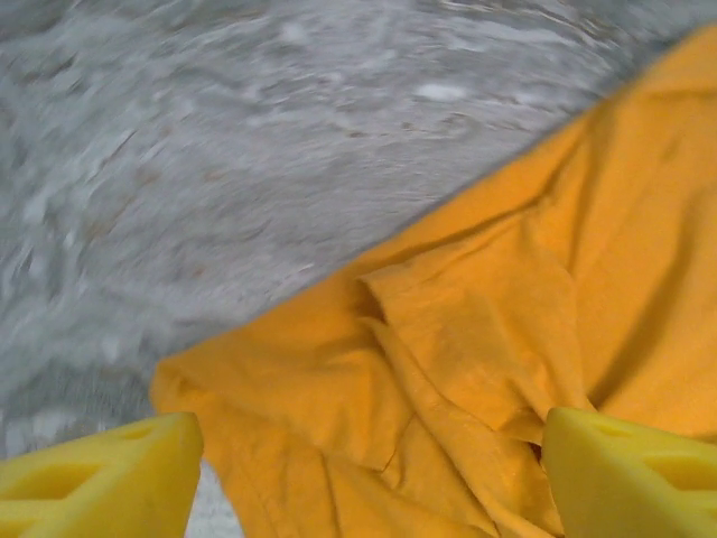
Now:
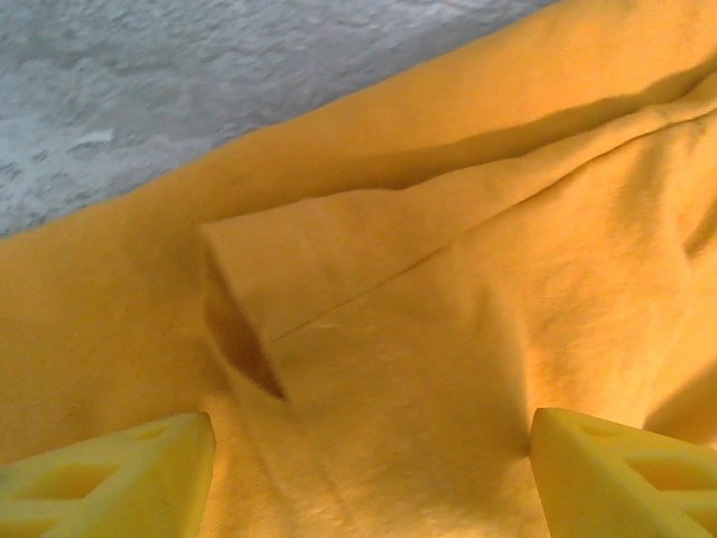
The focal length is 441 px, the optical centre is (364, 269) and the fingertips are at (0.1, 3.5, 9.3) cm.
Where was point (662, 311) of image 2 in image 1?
[560, 288]
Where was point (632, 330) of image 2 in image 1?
[543, 296]
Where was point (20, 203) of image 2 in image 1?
[280, 295]
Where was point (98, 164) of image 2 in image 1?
[309, 275]
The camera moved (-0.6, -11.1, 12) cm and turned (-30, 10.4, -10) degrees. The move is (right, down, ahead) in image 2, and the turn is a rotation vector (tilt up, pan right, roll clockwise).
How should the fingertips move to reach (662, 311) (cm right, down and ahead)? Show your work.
In image 1: (560, 288)
Lens distortion: small
With the camera's turn undone = (560, 288) rotated by (30, -10.4, 10) degrees = (498, 77)
Shift in y = 77 - 311 = -234 px
Pixels from centre = 77 - 269 = -192 px
Depth = (focal length · move down - pixels from centre · move ahead) / shift = (441 · (-11.1) - (-192) · 12) / (-234) = (-4895.1 - (-2304)) / (-234) = -2591.1 / (-234) = 11.1 cm
Right of the camera = (x - centre x) · depth / focal length = (662 - 364) · 11.1 / 441 = 7.5 cm
Down from the camera = (y - centre y) · depth / focal length = (311 - 269) · 11.1 / 441 = 1.1 cm
Offset = (right, down, depth) - fingertips = (7.5, 1.1, 11.1) - (0.1, 3.5, 9.3) = (7.4, -2.4, 1.8) cm
Between the fingers? no
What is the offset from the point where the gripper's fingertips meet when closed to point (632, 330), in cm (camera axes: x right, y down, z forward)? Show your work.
In image 1: (543, 296)
Lens distortion: small
With the camera's turn undone = (543, 296) rotated by (30, -10.4, 10) degrees = (479, 82)
Shift in y = 82 - 330 = -248 px
Pixels from centre = 82 - 269 = -187 px
Depth = (focal length · move down - pixels from centre · move ahead) / shift = (441 · (-11.1) - (-187) · 12) / (-248) = (-4895.1 - (-2244)) / (-248) = -2651.1 / (-248) = 10.7 cm
Right of the camera = (x - centre x) · depth / focal length = (632 - 364) · 10.7 / 441 = 6.5 cm
Down from the camera = (y - centre y) · depth / focal length = (330 - 269) · 10.7 / 441 = 1.5 cm
Offset = (right, down, depth) - fingertips = (6.5, 1.5, 10.7) - (0.1, 3.5, 9.3) = (6.4, -2.0, 1.4) cm
Between the fingers? no
